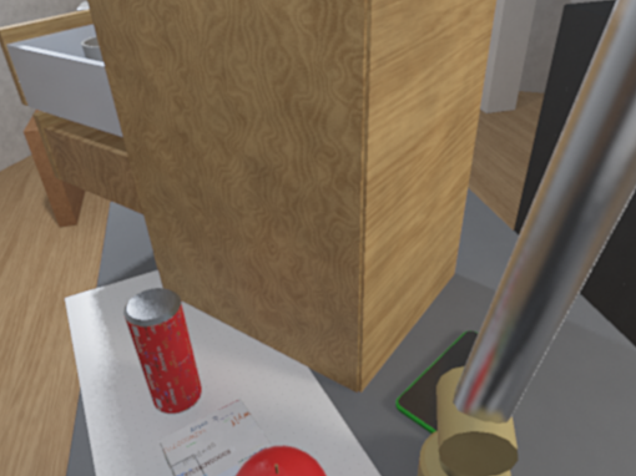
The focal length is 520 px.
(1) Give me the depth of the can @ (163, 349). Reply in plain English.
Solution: It's 48.0 cm away.
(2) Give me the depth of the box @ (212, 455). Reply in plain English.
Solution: It's 46.1 cm away.
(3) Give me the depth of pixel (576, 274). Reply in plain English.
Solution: It's 29.8 cm away.
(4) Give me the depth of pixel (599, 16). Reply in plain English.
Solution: It's 132.0 cm away.
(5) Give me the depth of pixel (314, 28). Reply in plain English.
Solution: It's 36.9 cm away.
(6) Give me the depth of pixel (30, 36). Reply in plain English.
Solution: It's 67.6 cm away.
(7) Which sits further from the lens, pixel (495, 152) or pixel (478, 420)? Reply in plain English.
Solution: Pixel (495, 152) is farther.
